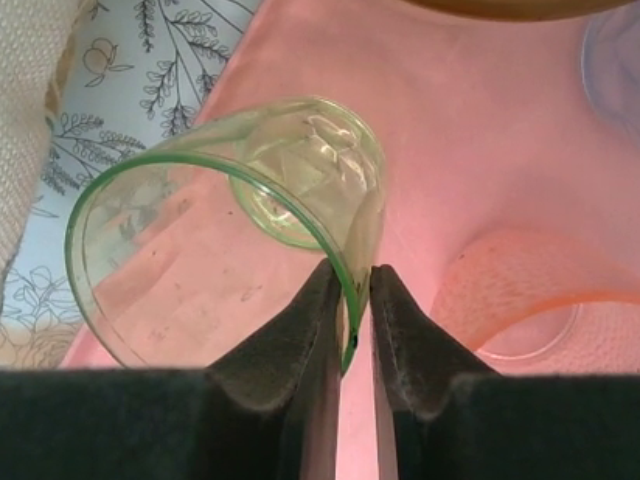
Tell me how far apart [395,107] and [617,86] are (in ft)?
0.250

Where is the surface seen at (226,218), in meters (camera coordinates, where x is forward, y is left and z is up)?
(0.203, 0.030, 0.007)

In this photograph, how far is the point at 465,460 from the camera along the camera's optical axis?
0.134ft

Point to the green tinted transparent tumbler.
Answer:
[224,243]

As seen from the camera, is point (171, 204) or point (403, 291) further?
point (171, 204)

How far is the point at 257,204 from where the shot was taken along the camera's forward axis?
0.681ft

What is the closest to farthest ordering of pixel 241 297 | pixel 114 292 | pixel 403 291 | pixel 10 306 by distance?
pixel 403 291 → pixel 114 292 → pixel 241 297 → pixel 10 306

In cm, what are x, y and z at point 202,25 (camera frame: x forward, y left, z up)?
(21.6, 4.2, 7.6)

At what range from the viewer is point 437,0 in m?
0.072

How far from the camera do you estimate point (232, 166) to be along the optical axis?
0.142 metres

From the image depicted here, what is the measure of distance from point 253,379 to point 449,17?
0.161 meters

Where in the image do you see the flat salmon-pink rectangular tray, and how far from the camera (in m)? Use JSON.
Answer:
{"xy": [485, 160], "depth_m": 0.212}

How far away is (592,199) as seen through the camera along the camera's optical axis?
211mm

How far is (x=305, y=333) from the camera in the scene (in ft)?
0.322

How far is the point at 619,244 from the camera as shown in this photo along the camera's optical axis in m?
0.215

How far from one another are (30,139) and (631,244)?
0.644 ft

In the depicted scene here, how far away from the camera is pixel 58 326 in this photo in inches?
10.12

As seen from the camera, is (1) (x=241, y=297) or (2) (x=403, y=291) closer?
(2) (x=403, y=291)

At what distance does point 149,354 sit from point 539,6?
0.434 ft
